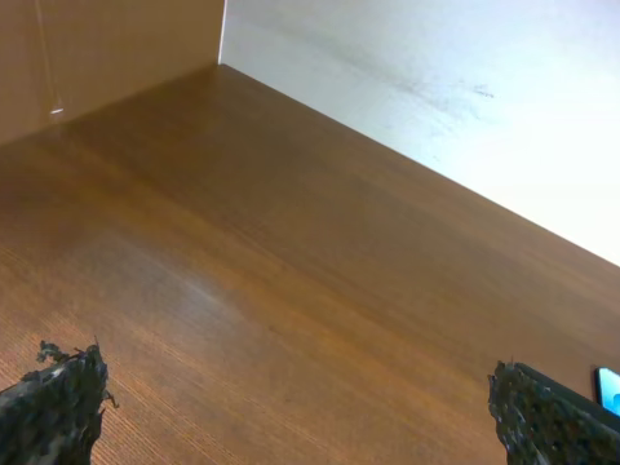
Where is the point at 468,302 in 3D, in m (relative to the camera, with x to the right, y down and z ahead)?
(0.219, 0.097, 0.580)

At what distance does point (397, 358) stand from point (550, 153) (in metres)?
0.476

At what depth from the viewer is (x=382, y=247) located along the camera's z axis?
613mm

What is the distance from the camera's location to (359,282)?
55.1 centimetres

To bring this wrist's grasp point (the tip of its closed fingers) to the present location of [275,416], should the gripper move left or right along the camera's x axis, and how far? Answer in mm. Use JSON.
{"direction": "left", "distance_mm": 31}

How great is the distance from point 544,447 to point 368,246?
528 millimetres

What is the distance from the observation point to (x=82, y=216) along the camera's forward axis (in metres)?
0.498

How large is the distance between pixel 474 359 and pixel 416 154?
43.2cm

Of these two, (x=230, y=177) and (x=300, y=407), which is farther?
(x=230, y=177)

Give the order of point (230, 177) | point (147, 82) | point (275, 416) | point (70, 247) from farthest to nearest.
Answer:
point (147, 82), point (230, 177), point (70, 247), point (275, 416)

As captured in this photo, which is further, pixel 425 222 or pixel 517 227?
pixel 517 227

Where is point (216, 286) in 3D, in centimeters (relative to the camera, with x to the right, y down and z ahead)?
(-10.7, 6.1, 48.1)

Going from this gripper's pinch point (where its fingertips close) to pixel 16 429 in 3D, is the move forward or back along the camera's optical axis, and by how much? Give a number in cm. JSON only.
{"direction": "back", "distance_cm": 2.4}

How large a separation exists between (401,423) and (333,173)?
415mm

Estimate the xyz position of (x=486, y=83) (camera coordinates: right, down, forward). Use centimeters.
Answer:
(29.4, -24.9, 69.8)

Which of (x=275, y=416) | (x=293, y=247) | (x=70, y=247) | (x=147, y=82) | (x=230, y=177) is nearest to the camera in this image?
(x=275, y=416)

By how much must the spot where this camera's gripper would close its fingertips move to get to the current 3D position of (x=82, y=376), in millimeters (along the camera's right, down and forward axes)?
(-49, -2, -4)

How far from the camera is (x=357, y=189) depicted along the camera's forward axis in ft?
2.302

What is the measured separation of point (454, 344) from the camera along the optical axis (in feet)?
1.705

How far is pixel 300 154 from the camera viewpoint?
72.8 cm

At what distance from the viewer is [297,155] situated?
28.42 inches

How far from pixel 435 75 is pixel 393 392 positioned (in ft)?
1.766

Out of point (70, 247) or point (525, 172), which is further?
point (525, 172)

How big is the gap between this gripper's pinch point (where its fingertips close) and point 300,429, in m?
0.333

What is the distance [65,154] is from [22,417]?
586mm

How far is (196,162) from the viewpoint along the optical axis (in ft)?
2.078

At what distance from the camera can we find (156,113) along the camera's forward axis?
69.6 cm
